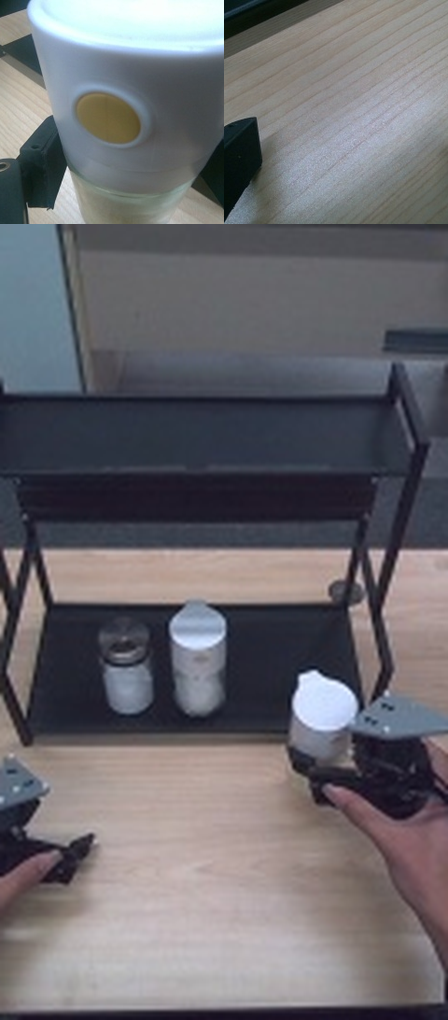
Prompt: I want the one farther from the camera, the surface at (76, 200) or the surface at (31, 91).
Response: The surface at (31, 91) is further away.

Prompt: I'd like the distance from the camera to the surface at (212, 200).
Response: Approximately 17.8 cm.

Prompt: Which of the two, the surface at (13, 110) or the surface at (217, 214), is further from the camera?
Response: The surface at (13, 110).

